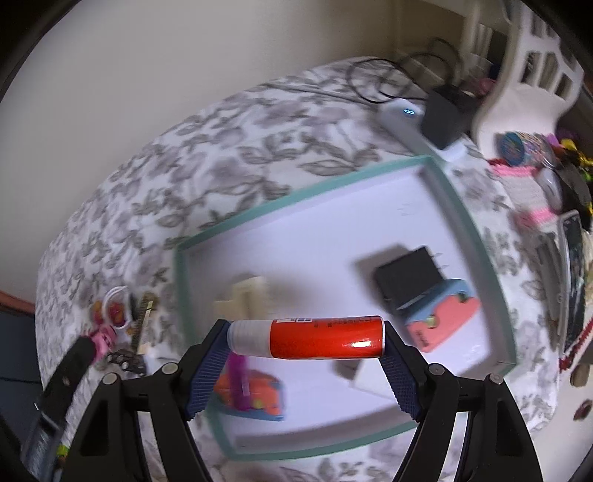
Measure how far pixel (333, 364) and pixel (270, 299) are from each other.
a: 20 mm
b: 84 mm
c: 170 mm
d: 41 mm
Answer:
b
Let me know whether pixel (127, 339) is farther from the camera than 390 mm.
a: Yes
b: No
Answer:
b
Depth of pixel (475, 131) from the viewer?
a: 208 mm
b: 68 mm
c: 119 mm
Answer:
a
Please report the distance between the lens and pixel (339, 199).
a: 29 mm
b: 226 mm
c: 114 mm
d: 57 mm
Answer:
b
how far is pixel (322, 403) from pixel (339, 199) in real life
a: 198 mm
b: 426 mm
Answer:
a
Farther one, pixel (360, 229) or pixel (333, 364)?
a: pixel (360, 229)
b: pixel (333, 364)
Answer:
a
